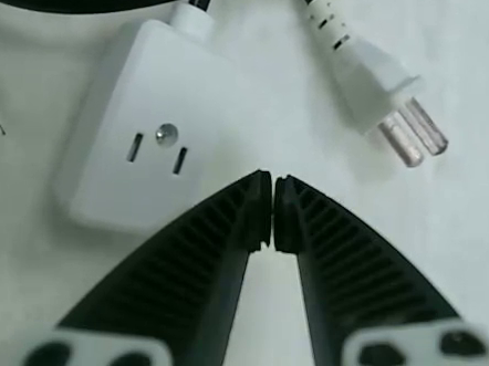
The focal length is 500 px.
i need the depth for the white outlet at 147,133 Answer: The white outlet at 147,133 sits 11.3 cm from the camera.
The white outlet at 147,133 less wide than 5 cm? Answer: yes
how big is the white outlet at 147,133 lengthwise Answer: The physical length of the white outlet at 147,133 comes to roughly 5.5 cm.
